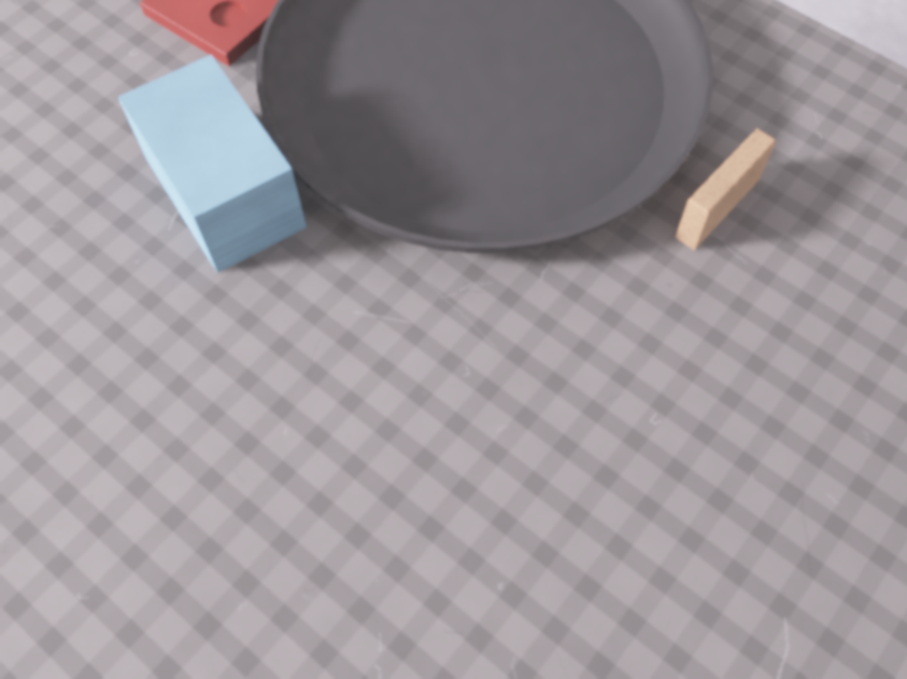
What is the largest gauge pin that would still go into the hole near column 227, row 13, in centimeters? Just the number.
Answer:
2.2
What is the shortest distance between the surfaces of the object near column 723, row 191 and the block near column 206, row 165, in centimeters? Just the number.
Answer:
20.0
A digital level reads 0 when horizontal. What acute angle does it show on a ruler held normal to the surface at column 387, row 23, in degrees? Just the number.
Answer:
90
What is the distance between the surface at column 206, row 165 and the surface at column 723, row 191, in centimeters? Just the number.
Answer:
26.1
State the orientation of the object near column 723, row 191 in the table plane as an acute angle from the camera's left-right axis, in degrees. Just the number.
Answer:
48
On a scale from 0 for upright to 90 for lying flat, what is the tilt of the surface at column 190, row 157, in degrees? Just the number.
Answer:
90
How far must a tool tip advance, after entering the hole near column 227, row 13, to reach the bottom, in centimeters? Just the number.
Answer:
0.5
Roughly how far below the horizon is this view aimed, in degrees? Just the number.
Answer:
63
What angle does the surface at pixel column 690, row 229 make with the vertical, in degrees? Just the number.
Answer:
0
